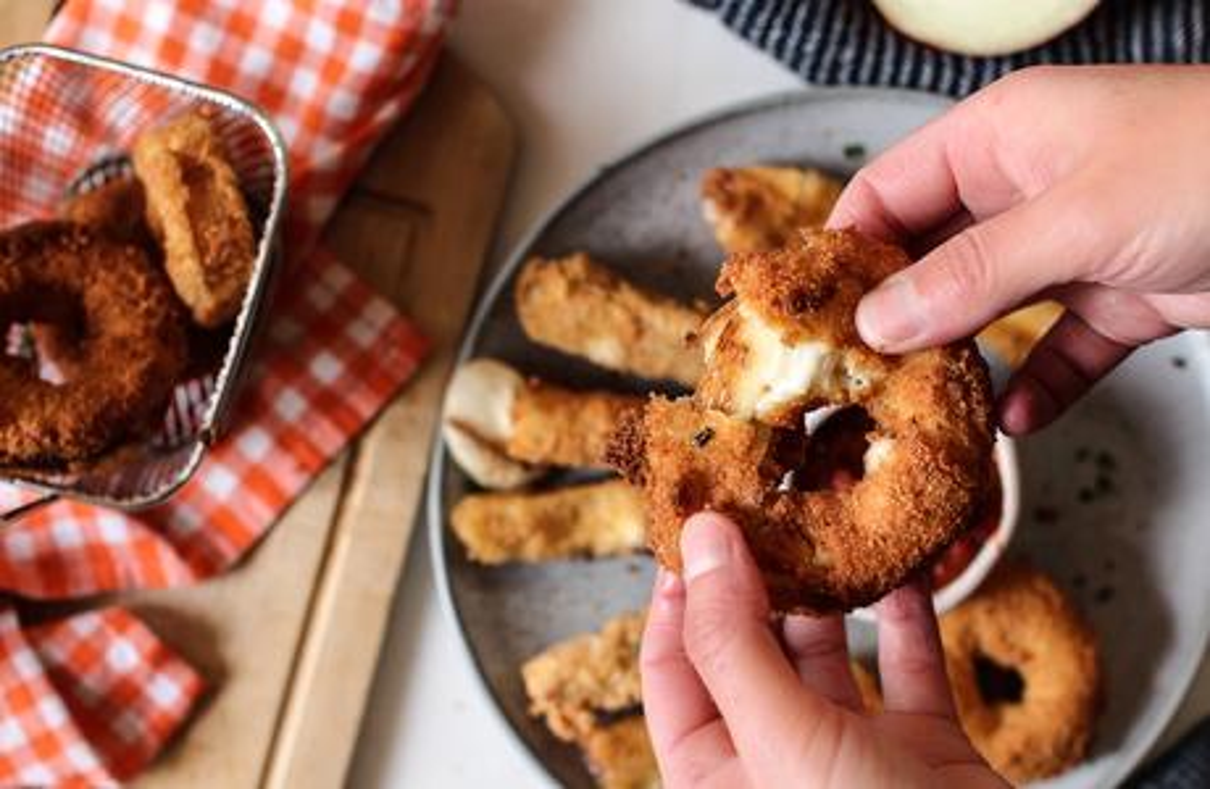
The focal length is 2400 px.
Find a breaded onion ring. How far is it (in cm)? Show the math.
Location: (769, 437)
Edges: (729, 259), (893, 587)
Apparent size = sqrt((893 - 729)^2 + (587 - 259)^2) = 367 px
Actual size: about 9.2 cm
Depth = focal length * actual size / apparent size = 2400 * 9.2 / 367 = 60.2 cm
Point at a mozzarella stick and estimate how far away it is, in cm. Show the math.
Location: (524, 424)
Edges: (443, 419), (640, 406)
Apparent size = sqrt((640 - 443)^2 + (419 - 406)^2) = 197 px
Actual size: about 6.3 cm
Depth = focal length * actual size / apparent size = 2400 * 6.3 / 197 = 76.8 cm
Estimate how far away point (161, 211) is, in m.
0.73
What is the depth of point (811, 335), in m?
0.60
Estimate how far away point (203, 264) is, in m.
0.73
